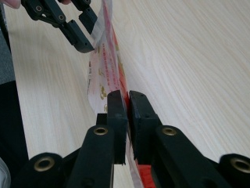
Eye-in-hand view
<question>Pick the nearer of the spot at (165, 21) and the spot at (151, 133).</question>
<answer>The spot at (151, 133).</answer>
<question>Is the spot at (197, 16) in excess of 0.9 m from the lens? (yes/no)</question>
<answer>No.</answer>
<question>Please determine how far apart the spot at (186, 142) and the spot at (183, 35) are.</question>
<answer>0.347 m.</answer>
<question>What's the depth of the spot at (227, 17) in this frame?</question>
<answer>0.397 m.</answer>
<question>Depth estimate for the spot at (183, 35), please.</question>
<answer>0.367 m.</answer>
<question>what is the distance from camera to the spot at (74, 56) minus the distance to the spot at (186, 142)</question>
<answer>0.259 m.</answer>
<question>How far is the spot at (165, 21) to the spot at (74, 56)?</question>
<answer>0.212 m.</answer>
